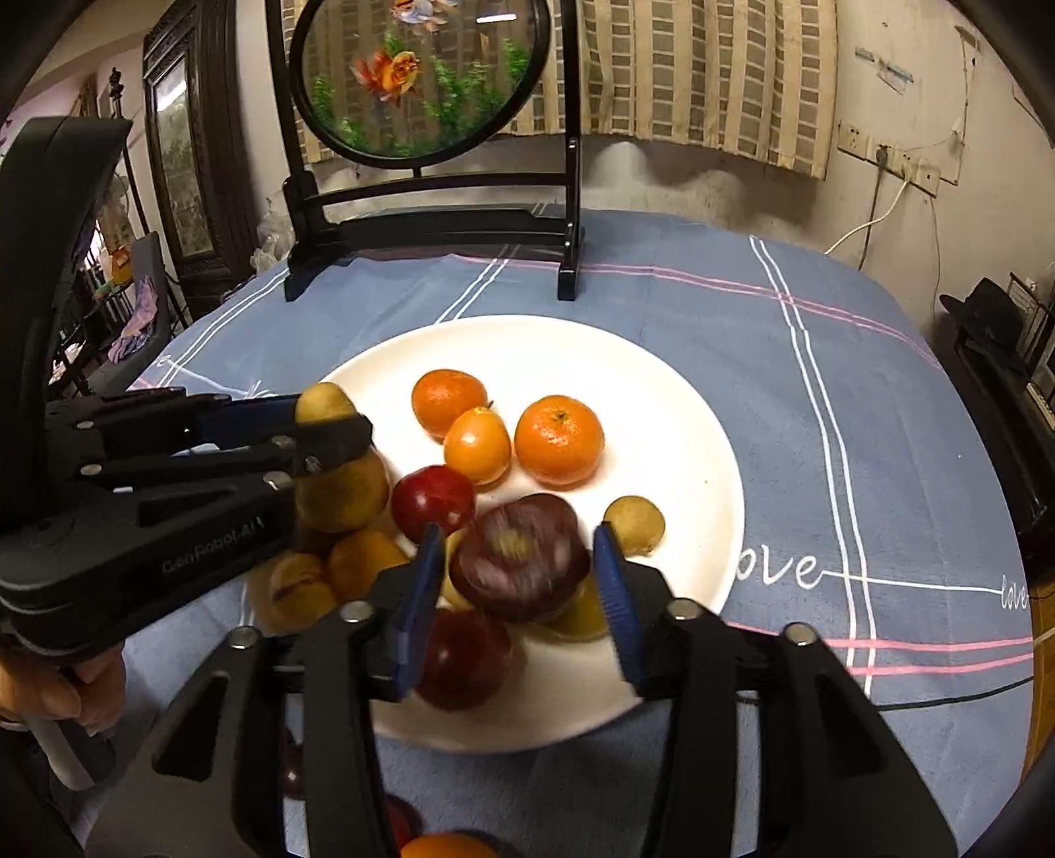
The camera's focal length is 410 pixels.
To grasp the dark red fruit, what opening width is needed (mm)? -> 38
How far apart, point to point, are the white plate @ (660, 410) and the dark red fruit @ (521, 558) (mm)? -> 148
